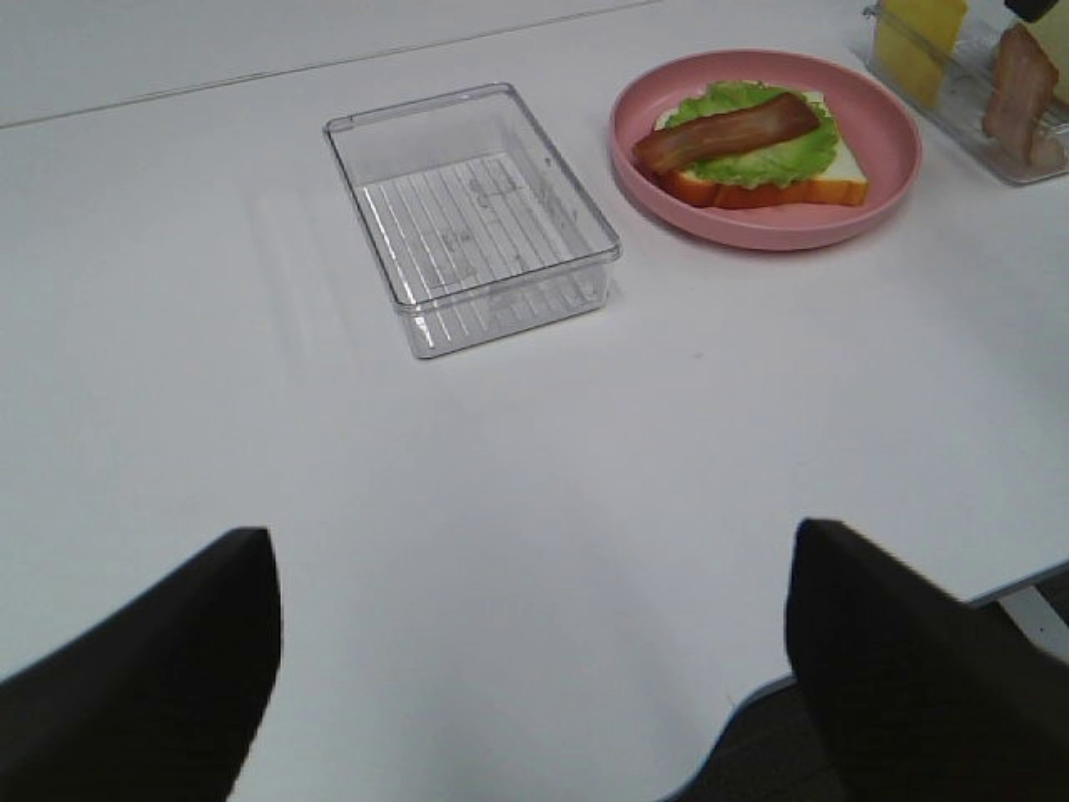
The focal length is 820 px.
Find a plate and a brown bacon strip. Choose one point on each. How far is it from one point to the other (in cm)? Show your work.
Plate: pixel (877, 126), depth ≈ 58.5 cm
Brown bacon strip: pixel (780, 117), depth ≈ 56.6 cm
Gap in the image plane ≈ 7.4 cm
Depth gap = 58.5 - 56.6 = 1.9 cm
Distance = √(gap in the image plane² + depth gap²) = √(7.4² + 1.9²) = 7.6 cm
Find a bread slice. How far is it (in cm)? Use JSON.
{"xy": [841, 184], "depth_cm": 54.1}
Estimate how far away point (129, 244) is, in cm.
53.9
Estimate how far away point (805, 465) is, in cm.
42.5
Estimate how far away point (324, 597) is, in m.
0.379
